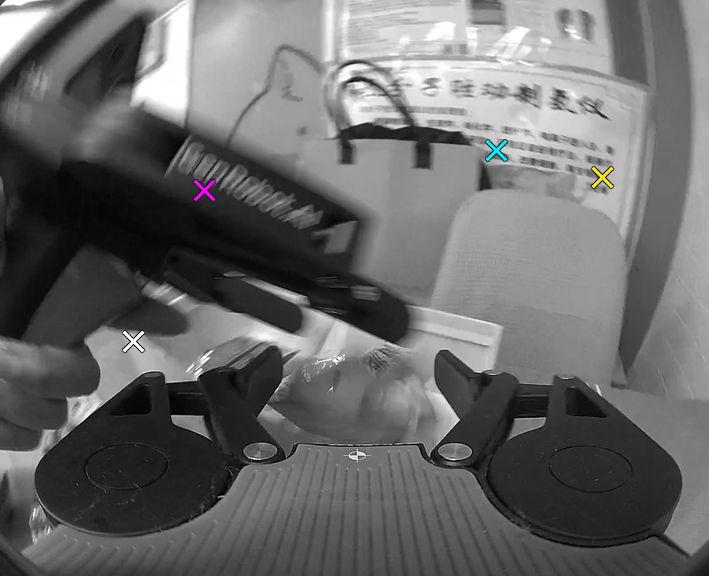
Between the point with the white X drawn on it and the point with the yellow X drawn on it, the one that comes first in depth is the point with the white X drawn on it.
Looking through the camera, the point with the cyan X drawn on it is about 80 centimeters away.
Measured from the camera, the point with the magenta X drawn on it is 7 centimeters away.
